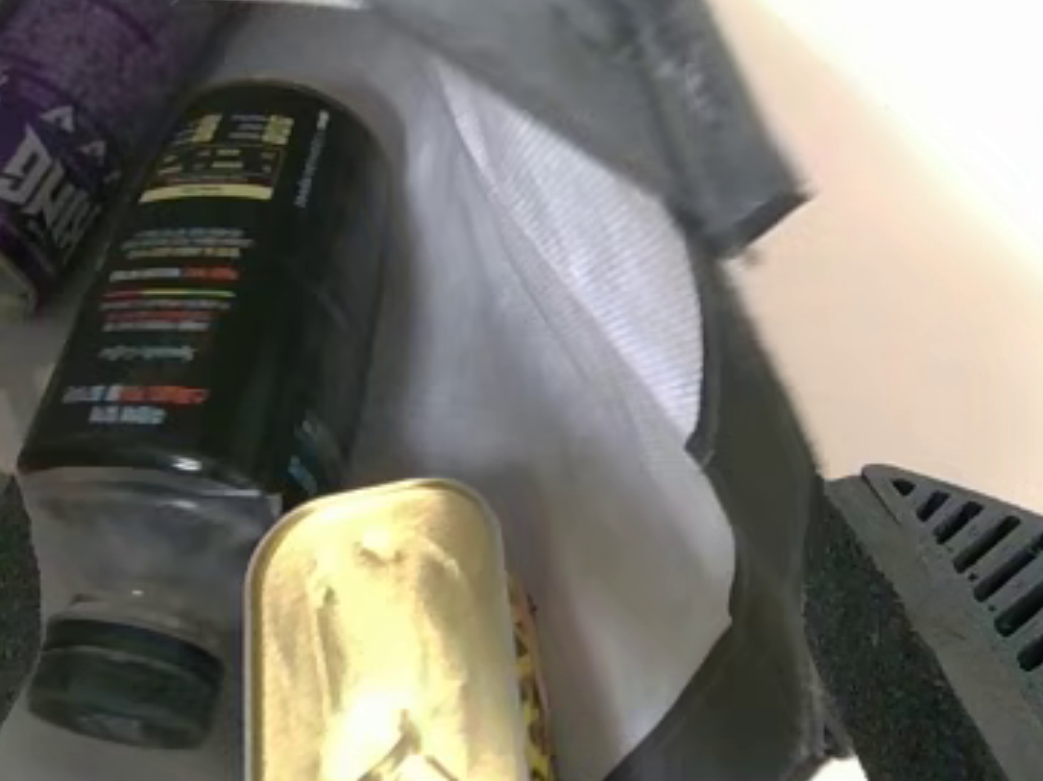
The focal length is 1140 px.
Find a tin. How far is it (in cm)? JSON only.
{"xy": [401, 736], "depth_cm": 21.8}
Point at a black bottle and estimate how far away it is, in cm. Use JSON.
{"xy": [200, 318], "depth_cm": 25.5}
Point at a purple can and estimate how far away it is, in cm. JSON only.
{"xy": [15, 174], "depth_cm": 30.5}
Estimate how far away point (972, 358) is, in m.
0.288
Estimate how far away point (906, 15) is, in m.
0.345
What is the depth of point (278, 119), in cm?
29.0
